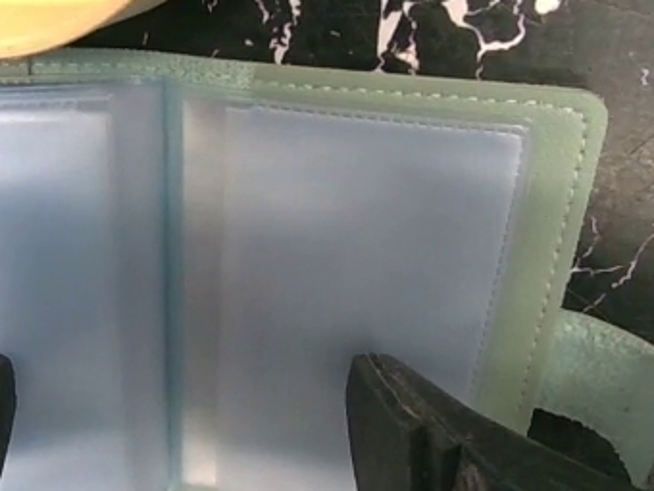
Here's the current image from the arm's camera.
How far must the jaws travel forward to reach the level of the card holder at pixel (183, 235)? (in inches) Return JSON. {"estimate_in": 0.8}
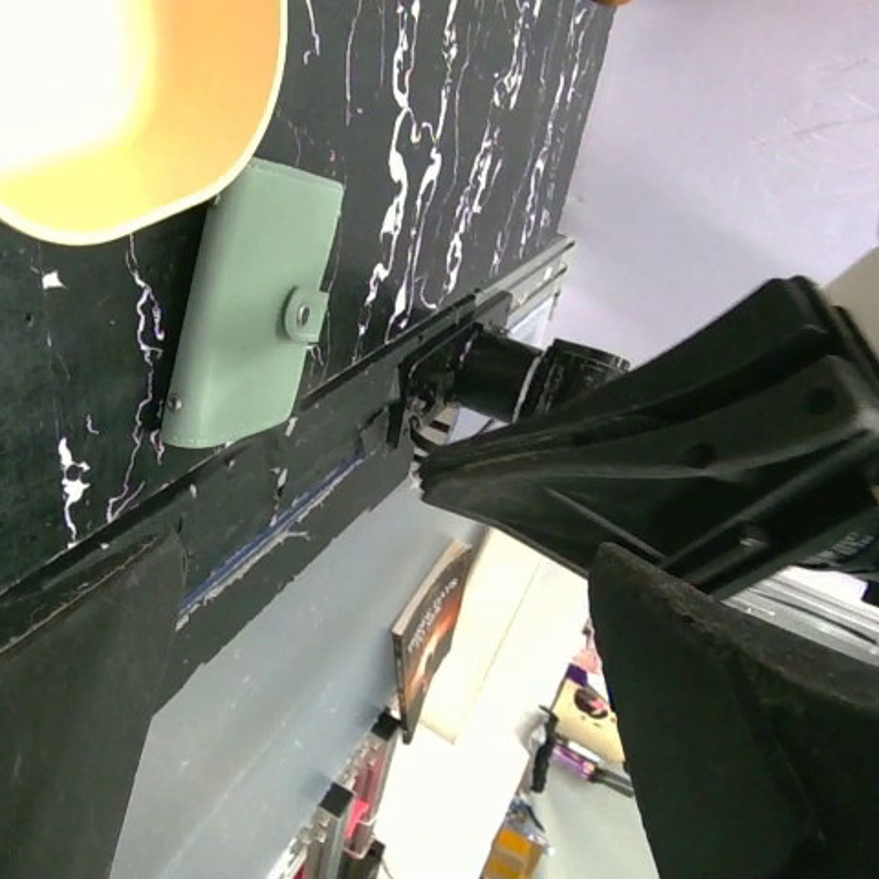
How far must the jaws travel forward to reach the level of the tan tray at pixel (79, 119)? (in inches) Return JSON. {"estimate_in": 3.9}
